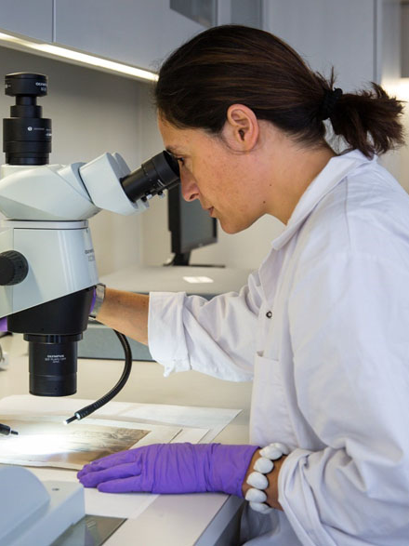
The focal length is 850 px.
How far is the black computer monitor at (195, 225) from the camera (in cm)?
255.1
